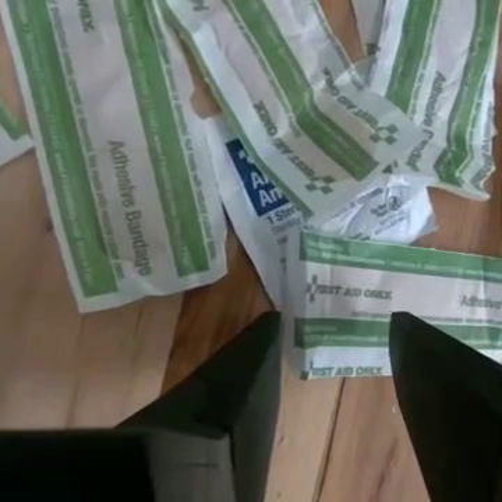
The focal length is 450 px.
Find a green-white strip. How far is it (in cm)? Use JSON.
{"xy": [325, 250], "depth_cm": 11.1}
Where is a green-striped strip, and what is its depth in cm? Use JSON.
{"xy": [34, 29], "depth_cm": 8.6}
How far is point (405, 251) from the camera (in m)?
0.119
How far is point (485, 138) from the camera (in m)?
0.123
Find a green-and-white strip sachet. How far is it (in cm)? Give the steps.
Position in the image: (102, 67)
Edge pixels: (40, 158), (198, 118)
Apparent size = sqrt((198 - 40)**2 + (158 - 118)**2) = 163 px
True size ~ 3.2 cm
Depth = focal length * true size / apparent size = 450 * 3.2 / 163 = 8.8 cm
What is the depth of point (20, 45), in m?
0.086
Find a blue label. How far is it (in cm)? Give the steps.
Position in the image: (267, 197)
Edge pixels: (229, 142), (274, 210)
Apparent size = sqrt((274 - 229)**2 + (210 - 142)**2) = 82 px
True size ~ 1.8 cm
Depth = focal length * true size / apparent size = 450 * 1.8 / 82 = 9.9 cm
